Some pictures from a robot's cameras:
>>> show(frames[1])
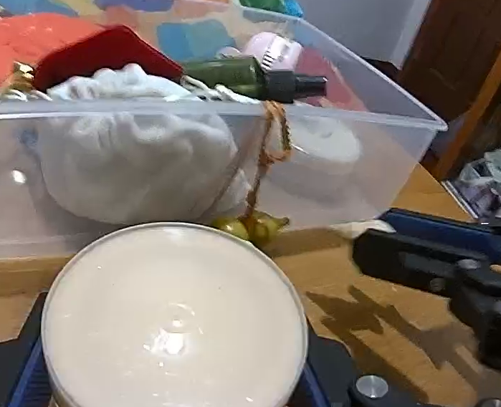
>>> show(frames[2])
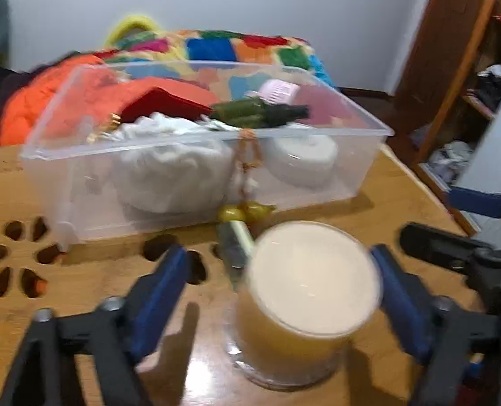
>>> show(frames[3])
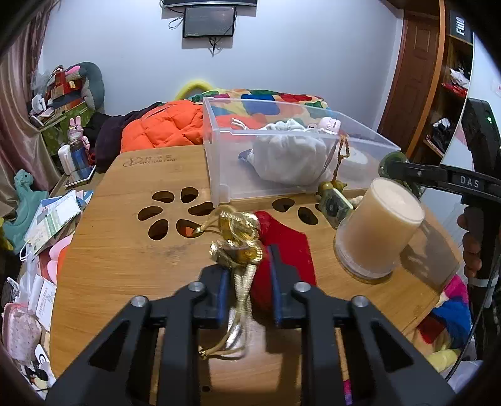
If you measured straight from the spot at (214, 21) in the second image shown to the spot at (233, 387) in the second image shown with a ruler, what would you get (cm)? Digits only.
175.1
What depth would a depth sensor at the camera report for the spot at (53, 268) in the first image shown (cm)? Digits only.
16.4
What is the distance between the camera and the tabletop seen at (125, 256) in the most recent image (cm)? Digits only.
12.7
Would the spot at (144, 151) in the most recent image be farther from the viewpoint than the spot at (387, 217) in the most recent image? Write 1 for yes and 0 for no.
1
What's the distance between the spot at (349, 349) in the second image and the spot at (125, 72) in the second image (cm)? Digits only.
29.2
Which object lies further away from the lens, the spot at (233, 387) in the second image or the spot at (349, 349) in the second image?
spot at (349, 349) in the second image
